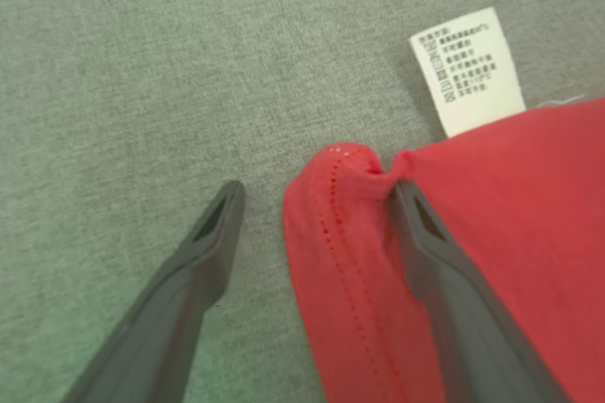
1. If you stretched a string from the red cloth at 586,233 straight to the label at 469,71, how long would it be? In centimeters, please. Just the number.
5.6
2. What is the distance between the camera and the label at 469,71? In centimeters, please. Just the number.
10.6
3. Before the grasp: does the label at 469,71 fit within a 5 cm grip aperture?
Yes
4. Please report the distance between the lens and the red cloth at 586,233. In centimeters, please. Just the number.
9.9
